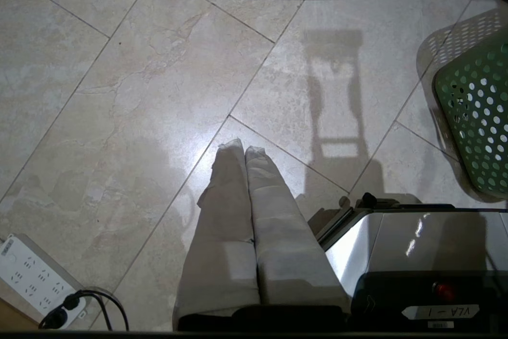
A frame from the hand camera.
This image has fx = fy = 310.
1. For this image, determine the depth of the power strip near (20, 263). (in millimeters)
684 mm
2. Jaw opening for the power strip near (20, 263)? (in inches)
3.9 in
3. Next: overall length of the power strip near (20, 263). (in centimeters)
18.3 cm
